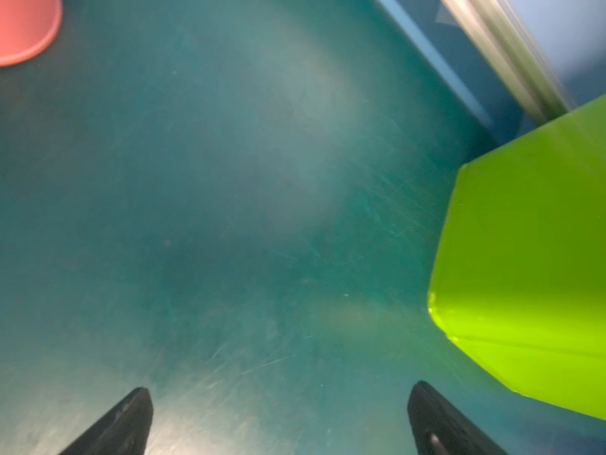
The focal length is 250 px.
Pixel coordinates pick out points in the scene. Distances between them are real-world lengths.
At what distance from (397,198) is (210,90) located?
0.692 feet

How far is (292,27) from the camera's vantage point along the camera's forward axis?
0.262 m

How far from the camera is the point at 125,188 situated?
0.526ft

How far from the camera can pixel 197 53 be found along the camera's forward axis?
206mm

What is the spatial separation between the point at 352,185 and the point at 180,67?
176mm

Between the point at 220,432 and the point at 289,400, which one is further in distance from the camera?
the point at 289,400

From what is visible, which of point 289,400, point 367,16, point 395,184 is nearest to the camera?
point 289,400

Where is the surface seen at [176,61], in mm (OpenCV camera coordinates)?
(-98, -118, 196)

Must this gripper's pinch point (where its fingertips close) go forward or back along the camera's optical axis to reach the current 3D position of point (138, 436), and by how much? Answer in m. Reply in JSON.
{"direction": "back", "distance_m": 0.018}

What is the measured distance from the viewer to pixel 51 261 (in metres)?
0.133

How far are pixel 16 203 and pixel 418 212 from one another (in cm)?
34.3

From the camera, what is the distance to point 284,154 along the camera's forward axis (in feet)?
0.753

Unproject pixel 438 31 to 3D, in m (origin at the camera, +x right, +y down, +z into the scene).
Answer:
(0.163, -0.221, 0.348)

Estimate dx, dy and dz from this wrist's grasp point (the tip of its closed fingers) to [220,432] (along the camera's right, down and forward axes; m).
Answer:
(-0.046, 0.074, 0.071)

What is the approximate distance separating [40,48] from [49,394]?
19.0 cm

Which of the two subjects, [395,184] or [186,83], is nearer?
[186,83]

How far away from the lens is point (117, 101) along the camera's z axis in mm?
169

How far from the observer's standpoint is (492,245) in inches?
10.37

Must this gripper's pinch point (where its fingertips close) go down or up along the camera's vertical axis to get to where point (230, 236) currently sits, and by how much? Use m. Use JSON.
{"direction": "up", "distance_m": 0.050}

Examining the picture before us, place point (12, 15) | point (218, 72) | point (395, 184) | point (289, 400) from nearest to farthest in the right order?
point (12, 15) → point (289, 400) → point (218, 72) → point (395, 184)

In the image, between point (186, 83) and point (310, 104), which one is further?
point (310, 104)

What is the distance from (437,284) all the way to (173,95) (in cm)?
30.0

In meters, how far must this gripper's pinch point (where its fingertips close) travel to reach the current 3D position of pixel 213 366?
0.099

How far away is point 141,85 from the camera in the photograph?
0.587 feet

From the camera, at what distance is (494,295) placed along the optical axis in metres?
0.235

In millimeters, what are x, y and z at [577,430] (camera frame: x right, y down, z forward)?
(410, 285, 403)

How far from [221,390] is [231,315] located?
48 millimetres
